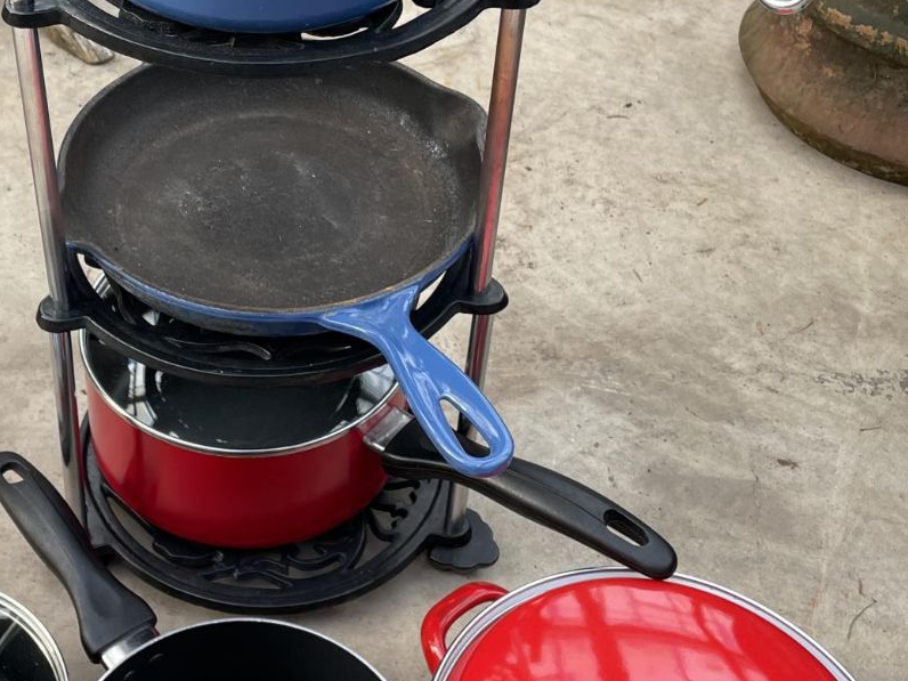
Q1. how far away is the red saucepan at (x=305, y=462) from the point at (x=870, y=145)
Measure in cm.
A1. 56.9 centimeters

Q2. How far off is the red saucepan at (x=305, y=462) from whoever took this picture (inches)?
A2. 45.0 inches

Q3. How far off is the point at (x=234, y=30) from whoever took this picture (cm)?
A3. 94.0 centimeters

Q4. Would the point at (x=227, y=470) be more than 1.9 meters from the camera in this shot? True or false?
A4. False

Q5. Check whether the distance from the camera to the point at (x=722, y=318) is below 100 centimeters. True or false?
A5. False

